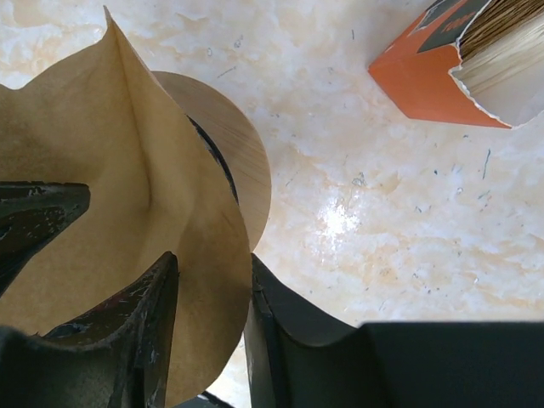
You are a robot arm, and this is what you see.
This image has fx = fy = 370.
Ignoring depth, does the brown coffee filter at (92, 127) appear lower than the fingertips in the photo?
No.
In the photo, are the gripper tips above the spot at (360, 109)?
No.
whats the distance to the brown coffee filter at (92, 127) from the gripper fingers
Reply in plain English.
Approximately 6.6 centimetres.
